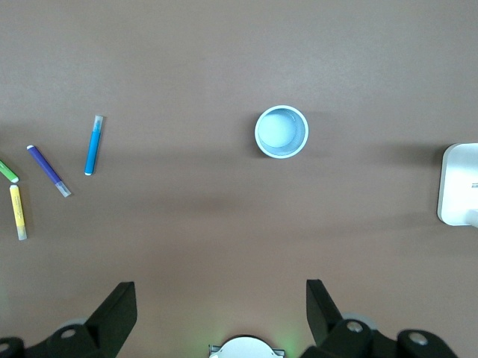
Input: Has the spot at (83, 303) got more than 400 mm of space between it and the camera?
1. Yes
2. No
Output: 1
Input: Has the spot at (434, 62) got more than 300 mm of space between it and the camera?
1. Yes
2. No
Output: 1
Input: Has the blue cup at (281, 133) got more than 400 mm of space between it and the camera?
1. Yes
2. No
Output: 1
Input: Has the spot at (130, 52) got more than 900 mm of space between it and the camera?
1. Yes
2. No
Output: 2
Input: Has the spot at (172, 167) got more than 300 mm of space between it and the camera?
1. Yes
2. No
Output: 1
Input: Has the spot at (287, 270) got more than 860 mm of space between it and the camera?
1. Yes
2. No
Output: 2
